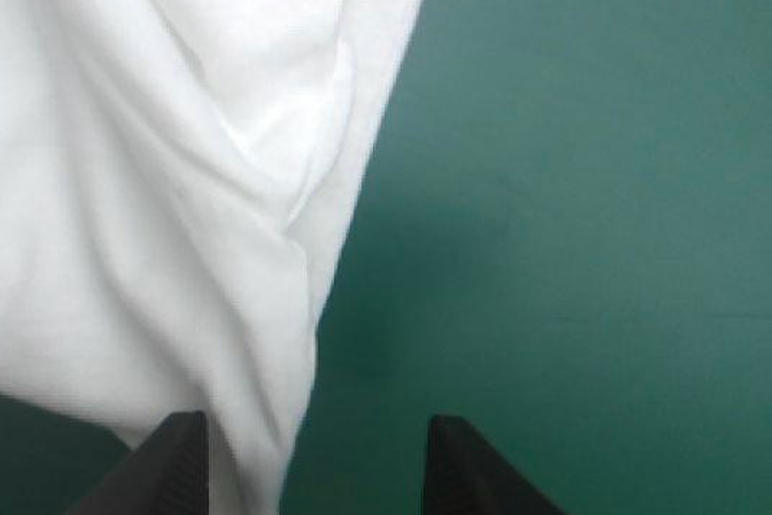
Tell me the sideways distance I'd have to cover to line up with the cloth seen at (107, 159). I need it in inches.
1.5 in to the left
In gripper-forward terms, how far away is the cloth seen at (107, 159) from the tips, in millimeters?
about 23 mm
